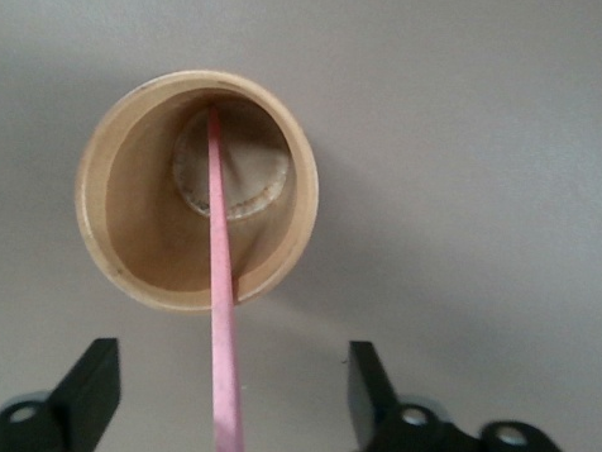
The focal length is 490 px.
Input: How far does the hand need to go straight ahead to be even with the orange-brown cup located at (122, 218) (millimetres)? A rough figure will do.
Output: 26 millimeters
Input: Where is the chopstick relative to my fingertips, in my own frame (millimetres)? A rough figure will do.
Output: left: 4 millimeters, up: 18 millimeters, back: 9 millimeters
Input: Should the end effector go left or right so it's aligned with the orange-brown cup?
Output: left
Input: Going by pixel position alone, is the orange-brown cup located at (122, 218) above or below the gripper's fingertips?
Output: above
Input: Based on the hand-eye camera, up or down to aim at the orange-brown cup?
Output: up
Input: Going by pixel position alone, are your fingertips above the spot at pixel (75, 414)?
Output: yes
